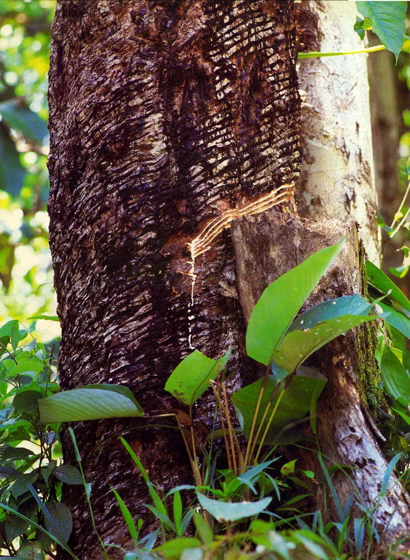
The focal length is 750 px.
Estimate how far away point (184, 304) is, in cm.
159.5
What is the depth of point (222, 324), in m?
1.59
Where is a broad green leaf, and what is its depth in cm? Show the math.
Pixel: (284, 303)
Edges: (249, 354), (344, 239)
Apparent size = sqrt((344 - 249)^2 + (354 - 239)^2) = 149 px
Real size ≈ 26.4 cm
Depth = focal length * real size / apparent size = 750 * 26.4 / 149 = 132.9 cm
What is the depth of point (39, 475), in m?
1.56
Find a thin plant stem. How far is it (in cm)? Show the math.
Pixel: (255, 417)
Edges: (245, 466), (269, 362)
Apparent size = sqrt((269 - 245)^2 + (466 - 362)^2) = 107 px
Real size ≈ 19.4 cm
Depth = focal length * real size / apparent size = 750 * 19.4 / 107 = 136.0 cm
